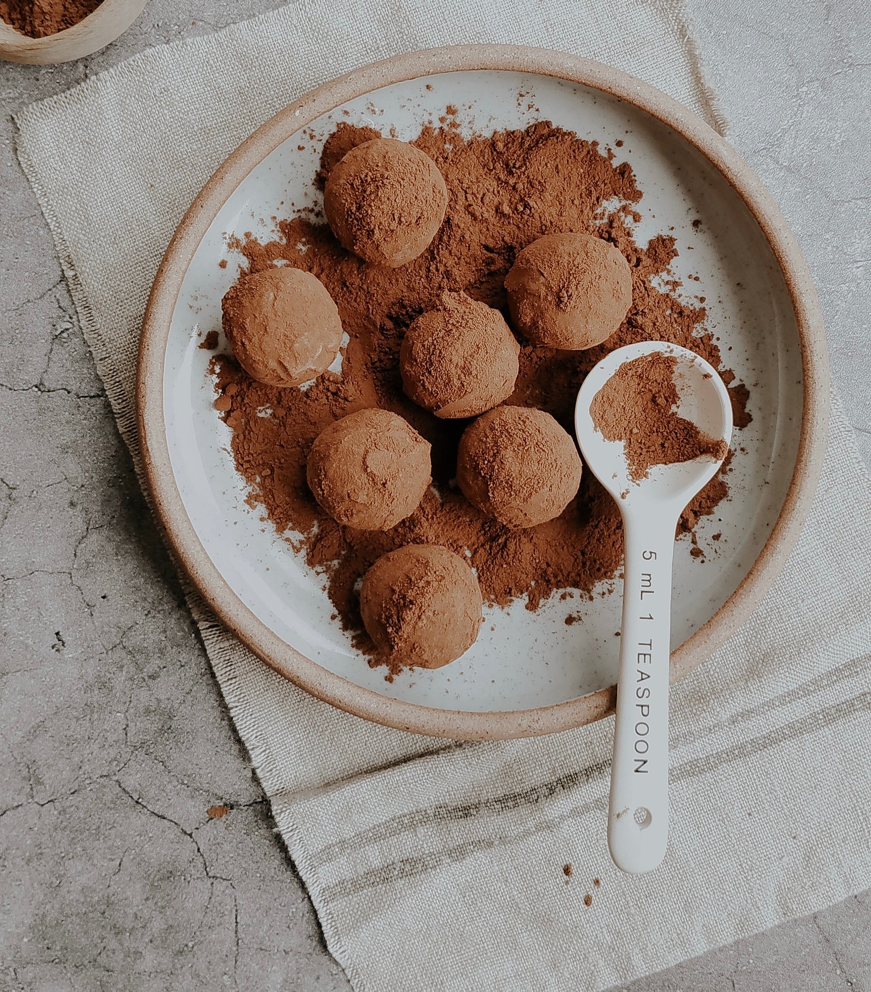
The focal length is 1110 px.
- Length of the white measuring spoon, in cm?
- 12.9 centimetres
- How wide is the chocolate protein ball seen at (518, 465) from the gripper's point of view, in cm?
- 3.0 centimetres
- The chocolate protein ball seen at (518, 465) — depth, in cm?
- 25.6 centimetres
- Does the plate rim seen at (170, 292) stretch wider than 8 centimetres? (Y/N)
- Y
- How much is the width of the cocoa-dusted truffle seen at (568, 291), in cm?
- 2.9 centimetres
- I want to know how far the cocoa-dusted truffle seen at (568, 291) is from the camera. (Unit: cm)
- 25.8 centimetres
